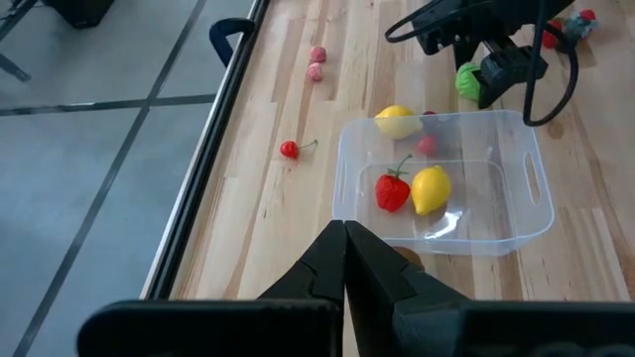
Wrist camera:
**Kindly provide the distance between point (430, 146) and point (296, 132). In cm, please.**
19.6 centimeters

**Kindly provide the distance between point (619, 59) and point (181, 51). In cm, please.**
235.6 centimeters

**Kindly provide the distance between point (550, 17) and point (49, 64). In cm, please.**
332.4 centimeters

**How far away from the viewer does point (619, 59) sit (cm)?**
41.9 centimeters

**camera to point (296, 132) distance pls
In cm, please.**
48.7 centimeters

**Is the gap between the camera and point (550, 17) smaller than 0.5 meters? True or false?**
true

